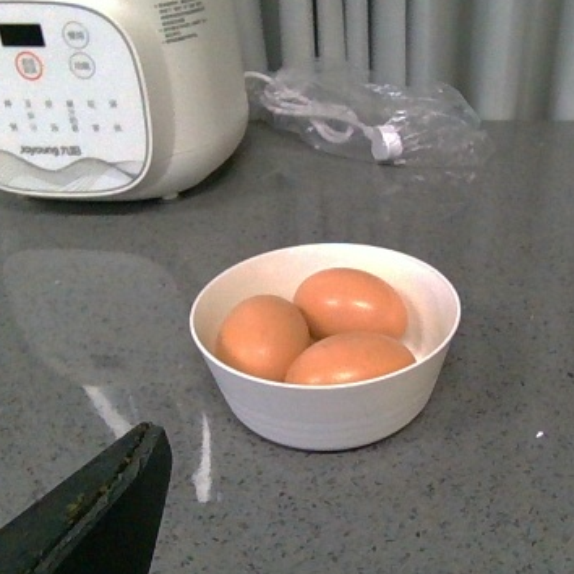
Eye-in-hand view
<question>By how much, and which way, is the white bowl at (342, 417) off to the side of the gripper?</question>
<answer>Left 0.7 in.</answer>
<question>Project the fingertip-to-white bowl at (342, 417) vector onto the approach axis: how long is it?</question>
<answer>4.7 in.</answer>
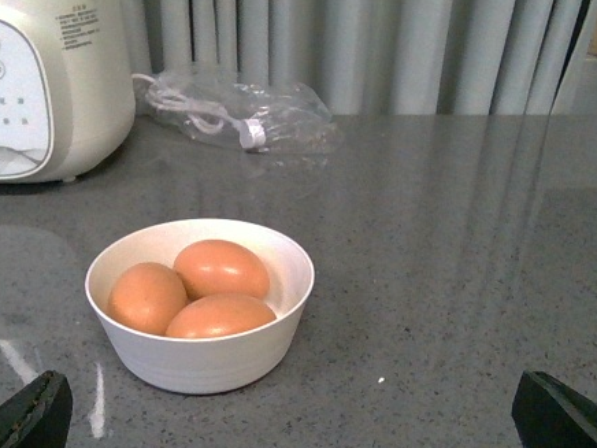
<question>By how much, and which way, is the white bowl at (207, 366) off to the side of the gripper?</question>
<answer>Left 0.9 in.</answer>
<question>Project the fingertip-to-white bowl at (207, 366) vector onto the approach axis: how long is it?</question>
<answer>4.7 in.</answer>
